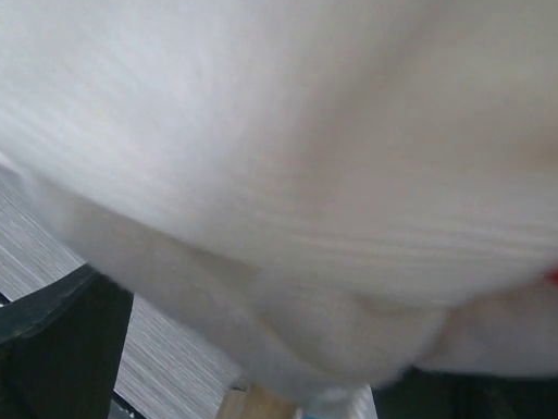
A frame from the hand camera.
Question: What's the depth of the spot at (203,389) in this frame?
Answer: 10.9 inches

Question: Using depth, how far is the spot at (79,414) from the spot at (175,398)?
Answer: 7.7 inches

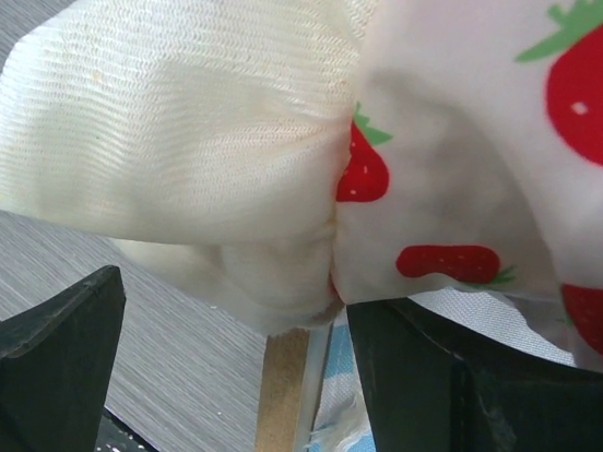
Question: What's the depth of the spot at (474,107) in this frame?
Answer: 2.5 inches

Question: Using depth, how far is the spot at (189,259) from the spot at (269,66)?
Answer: 1.7 inches

